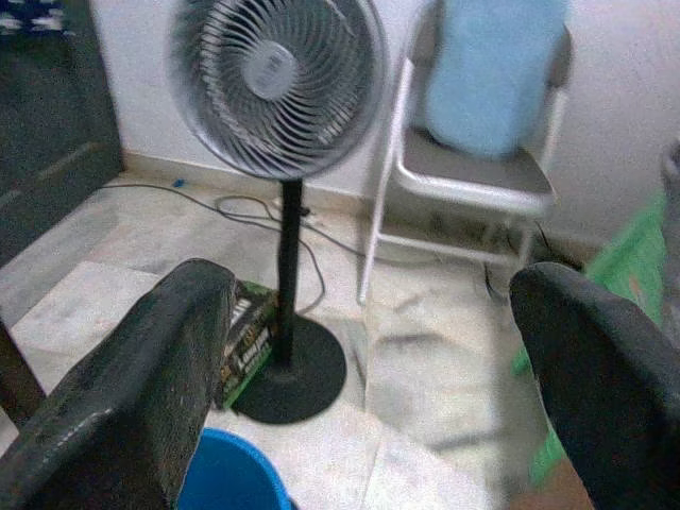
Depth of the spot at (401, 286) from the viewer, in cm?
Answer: 120.6
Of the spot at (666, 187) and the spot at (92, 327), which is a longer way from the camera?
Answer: spot at (92, 327)
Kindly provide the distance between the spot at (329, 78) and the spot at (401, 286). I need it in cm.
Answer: 79.3
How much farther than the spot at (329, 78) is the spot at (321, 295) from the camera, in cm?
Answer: 65.0
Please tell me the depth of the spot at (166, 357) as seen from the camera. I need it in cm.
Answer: 6.5
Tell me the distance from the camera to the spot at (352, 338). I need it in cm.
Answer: 104.8
